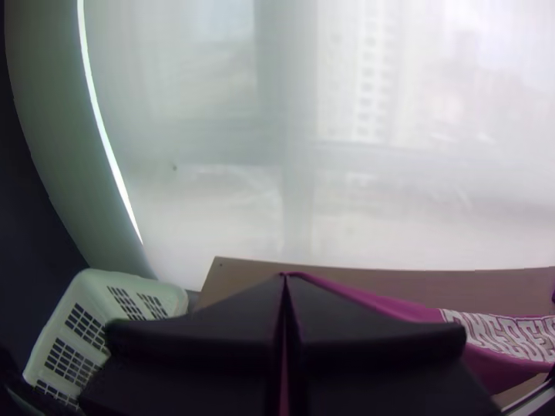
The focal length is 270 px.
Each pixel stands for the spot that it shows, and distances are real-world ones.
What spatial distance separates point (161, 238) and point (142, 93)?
488 mm

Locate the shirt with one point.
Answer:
(502,361)

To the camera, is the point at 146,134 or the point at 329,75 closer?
the point at 329,75

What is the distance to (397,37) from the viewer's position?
0.393m

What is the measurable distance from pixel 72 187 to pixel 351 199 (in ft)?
3.255

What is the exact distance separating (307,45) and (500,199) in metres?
0.623

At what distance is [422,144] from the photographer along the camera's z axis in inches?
20.09

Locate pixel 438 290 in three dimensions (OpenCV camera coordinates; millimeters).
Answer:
(373, 189, 513)

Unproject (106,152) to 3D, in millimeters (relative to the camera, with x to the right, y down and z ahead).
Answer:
(-517, -171, 674)

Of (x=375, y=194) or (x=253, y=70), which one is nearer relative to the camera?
(x=253, y=70)

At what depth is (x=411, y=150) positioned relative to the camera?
20.69 inches

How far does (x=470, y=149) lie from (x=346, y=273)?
418 millimetres

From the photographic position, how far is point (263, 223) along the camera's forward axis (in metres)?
0.719

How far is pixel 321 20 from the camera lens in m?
0.405

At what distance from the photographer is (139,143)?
0.635 metres

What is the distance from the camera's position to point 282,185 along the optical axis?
0.640 metres

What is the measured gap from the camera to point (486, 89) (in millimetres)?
397

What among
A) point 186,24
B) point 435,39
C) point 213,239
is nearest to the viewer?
point 435,39
